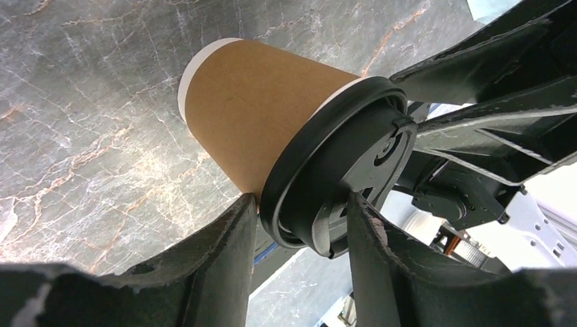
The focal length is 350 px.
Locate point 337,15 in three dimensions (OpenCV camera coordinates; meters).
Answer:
(0.035, -0.106, 0.245)

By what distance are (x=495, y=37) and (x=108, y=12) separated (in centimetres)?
18.2

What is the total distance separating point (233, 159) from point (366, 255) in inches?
2.96

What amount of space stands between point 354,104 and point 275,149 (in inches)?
1.32

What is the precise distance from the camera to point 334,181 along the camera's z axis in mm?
123

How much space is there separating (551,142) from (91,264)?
0.865 feet

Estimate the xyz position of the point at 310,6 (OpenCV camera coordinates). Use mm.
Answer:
(15, -101, 221)

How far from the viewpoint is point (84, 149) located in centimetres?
16.7

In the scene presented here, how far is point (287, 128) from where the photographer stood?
0.426ft

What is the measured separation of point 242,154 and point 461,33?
423 mm

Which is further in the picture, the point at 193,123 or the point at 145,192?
the point at 145,192

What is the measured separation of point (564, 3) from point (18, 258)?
0.948 feet

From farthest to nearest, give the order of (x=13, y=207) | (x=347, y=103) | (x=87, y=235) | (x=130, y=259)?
(x=130, y=259)
(x=87, y=235)
(x=13, y=207)
(x=347, y=103)

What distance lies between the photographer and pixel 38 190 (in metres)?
0.162

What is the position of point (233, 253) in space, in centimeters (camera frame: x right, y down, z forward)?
(-1.5, 2.4, 9.5)

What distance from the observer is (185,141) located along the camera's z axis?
20.9 cm

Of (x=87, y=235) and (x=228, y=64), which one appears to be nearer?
(x=228, y=64)

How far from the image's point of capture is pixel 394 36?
320 millimetres

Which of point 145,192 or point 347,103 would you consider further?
point 145,192

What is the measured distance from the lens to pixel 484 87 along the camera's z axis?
196mm

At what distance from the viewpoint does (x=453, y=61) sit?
176 millimetres

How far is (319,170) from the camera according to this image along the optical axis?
125mm

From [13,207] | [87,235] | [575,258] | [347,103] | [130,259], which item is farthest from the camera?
[575,258]
